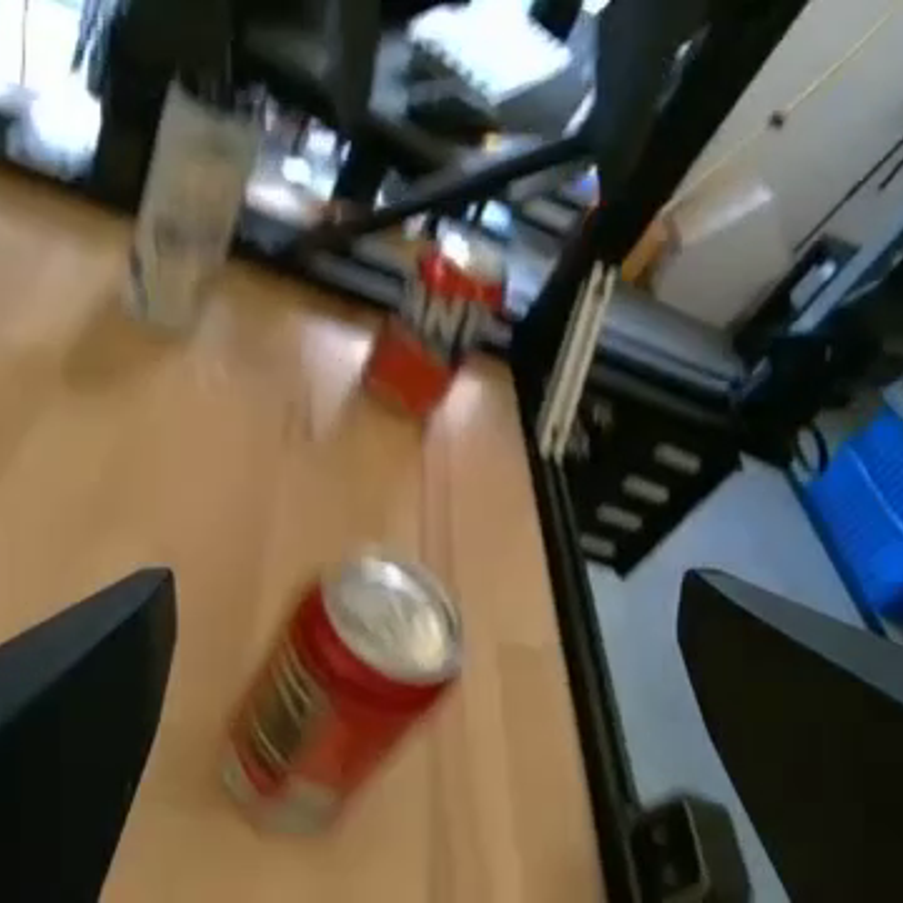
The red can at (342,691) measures 58 mm across.
